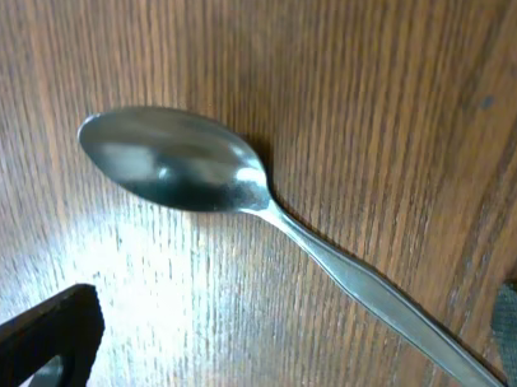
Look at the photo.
Query: What's the fingertip-to-target distance if the target is the spoon near (164, 152) in millimeters? Answer in JSON.
Result: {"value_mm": 45}
